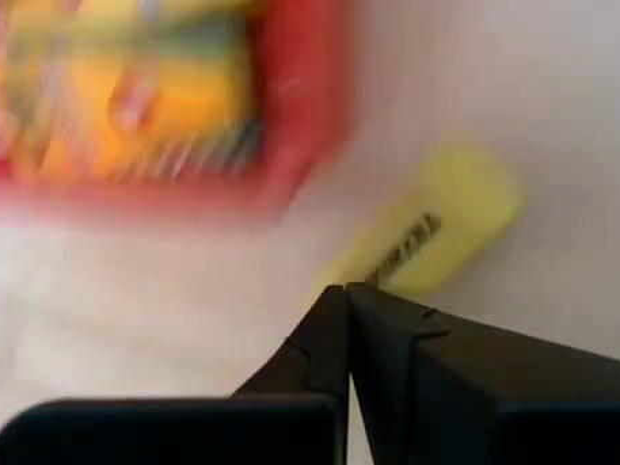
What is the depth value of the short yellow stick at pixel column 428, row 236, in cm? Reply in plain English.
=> From the look of it, the short yellow stick at pixel column 428, row 236 is 9.9 centimetres from the camera.
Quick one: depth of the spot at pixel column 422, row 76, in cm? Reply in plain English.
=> The picture puts the spot at pixel column 422, row 76 at a depth of 9.6 centimetres.
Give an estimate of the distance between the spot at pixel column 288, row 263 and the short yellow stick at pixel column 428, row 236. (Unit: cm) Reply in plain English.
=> A straight line from the spot at pixel column 288, row 263 to the short yellow stick at pixel column 428, row 236 would be 3.6 centimetres long.
